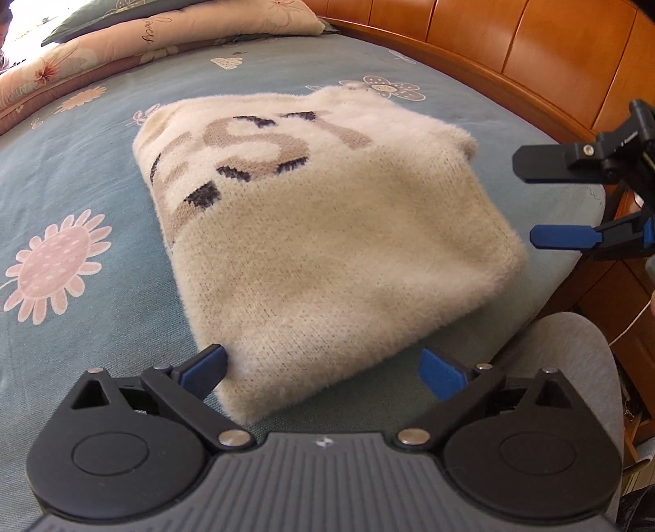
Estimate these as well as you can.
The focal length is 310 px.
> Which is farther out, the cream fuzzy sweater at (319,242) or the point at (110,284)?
The point at (110,284).
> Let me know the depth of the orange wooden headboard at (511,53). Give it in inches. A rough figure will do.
18 inches.
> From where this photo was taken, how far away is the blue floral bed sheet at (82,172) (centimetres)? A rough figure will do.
29 centimetres.
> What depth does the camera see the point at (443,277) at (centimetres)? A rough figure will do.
17 centimetres.
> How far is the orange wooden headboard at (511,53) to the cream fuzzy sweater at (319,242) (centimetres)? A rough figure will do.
73 centimetres.
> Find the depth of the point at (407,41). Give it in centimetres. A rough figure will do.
66 centimetres.
